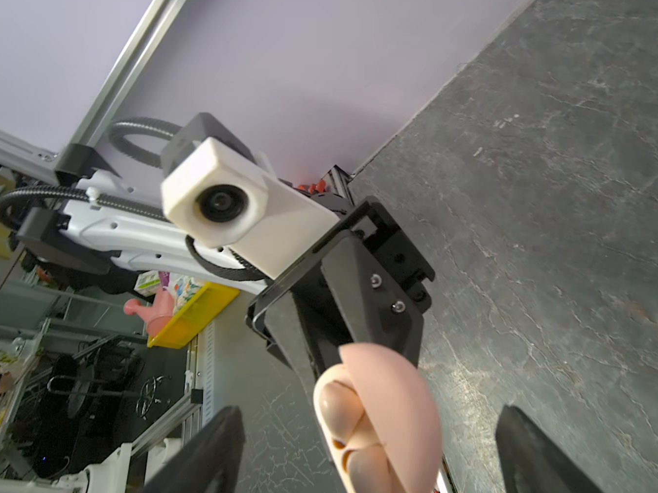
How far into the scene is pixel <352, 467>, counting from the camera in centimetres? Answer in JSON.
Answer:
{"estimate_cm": 10.0}
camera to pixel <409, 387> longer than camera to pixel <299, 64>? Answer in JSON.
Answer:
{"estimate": false}
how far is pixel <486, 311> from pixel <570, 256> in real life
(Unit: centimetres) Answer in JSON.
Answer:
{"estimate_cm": 10.8}
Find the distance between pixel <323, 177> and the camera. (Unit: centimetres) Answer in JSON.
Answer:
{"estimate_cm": 72.9}
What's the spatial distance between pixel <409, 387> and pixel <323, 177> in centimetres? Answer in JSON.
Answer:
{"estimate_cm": 65.8}
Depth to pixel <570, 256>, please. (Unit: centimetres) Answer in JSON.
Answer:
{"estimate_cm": 33.6}
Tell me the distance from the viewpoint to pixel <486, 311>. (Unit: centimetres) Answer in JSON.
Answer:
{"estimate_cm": 38.3}
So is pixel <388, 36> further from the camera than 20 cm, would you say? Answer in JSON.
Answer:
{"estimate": true}
